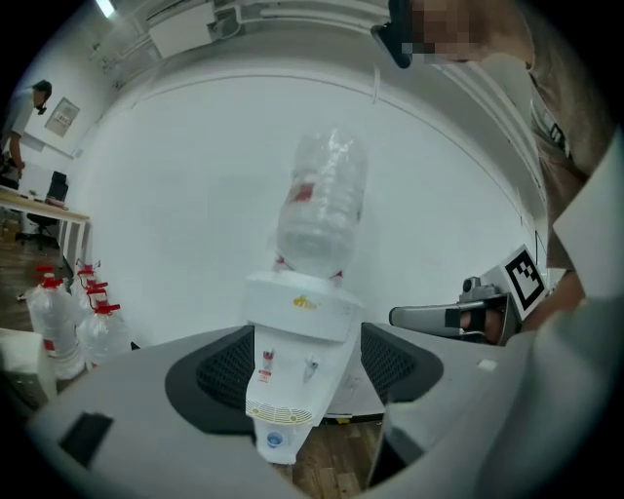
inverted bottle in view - yes
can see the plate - no
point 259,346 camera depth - 13.3 inches
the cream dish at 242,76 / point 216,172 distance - no cream dish in view
